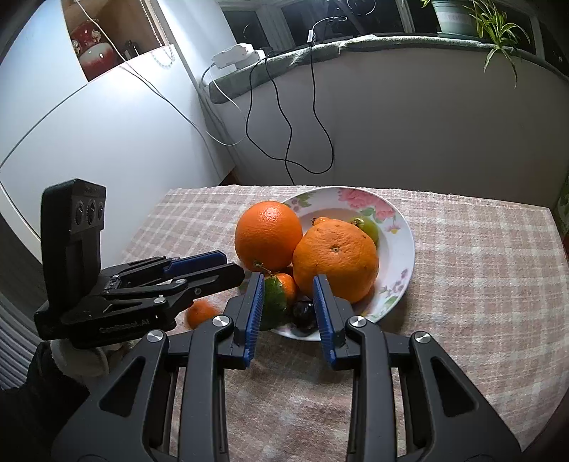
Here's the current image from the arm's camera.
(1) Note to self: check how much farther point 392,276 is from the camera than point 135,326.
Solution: 3.1 in.
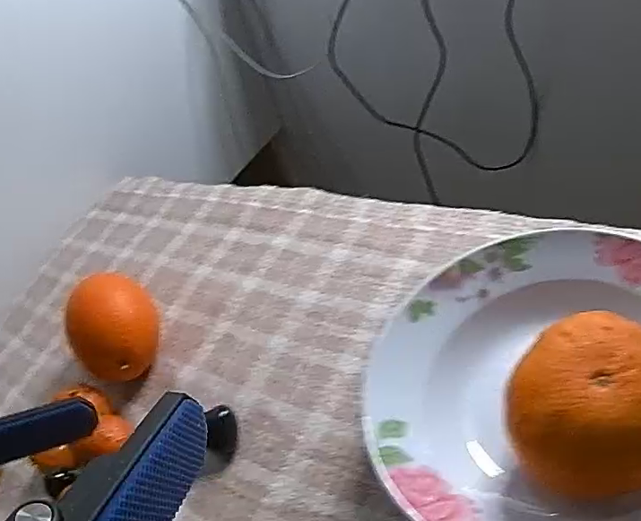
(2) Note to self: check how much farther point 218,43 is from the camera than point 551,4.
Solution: 8.0 in.
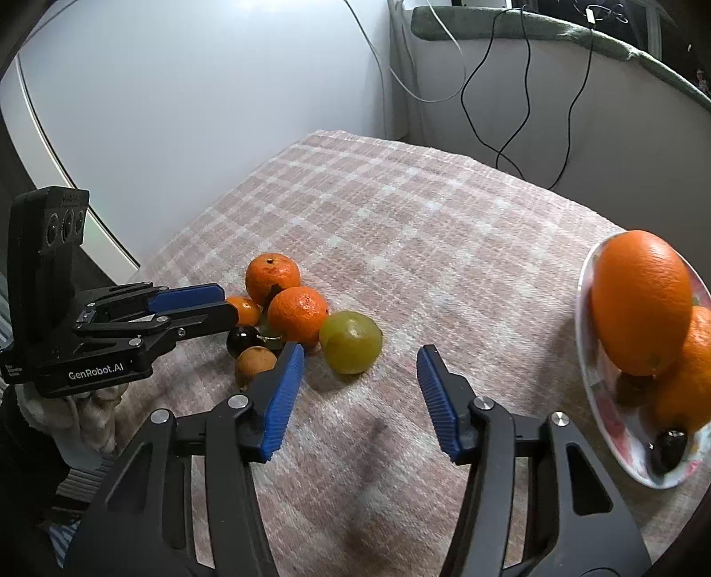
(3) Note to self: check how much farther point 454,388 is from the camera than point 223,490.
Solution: 1.7 in.
